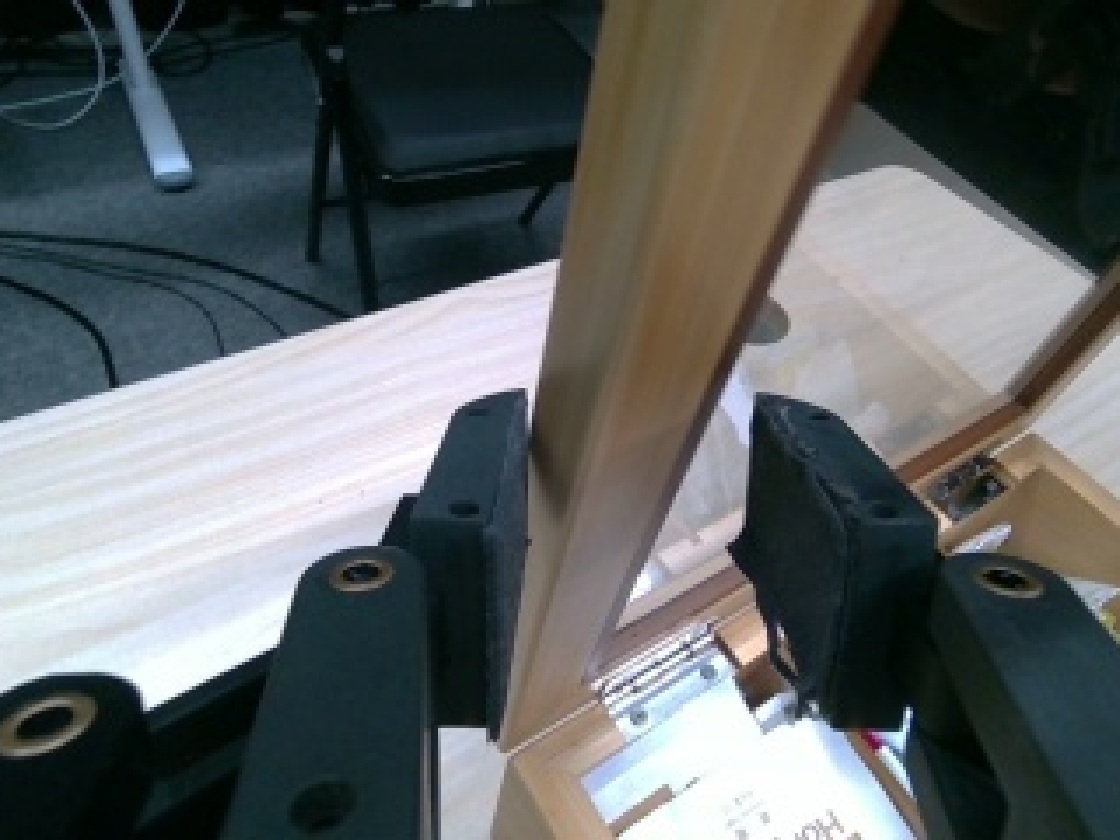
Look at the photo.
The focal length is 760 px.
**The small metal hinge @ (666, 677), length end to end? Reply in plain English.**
The true length of the small metal hinge @ (666, 677), not its pixel size, is 35 mm.

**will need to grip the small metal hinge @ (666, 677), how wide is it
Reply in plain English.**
The estimated width of the small metal hinge @ (666, 677) is 15 mm.

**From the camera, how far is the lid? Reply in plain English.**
The depth of the lid is 64 mm.

